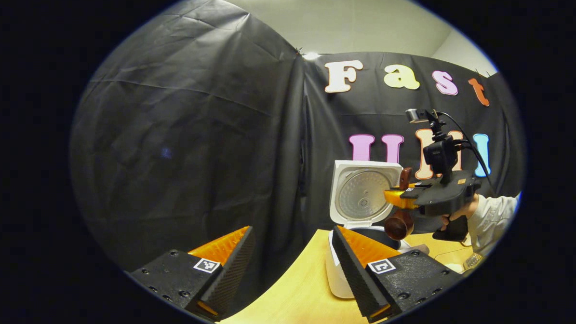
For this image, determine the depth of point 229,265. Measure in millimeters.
around 73 mm
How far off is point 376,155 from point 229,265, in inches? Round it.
around 34 in
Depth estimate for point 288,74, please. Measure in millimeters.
around 770 mm
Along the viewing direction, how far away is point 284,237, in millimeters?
around 778 mm
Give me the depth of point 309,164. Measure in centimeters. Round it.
around 89 cm
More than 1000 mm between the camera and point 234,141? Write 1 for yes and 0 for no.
0
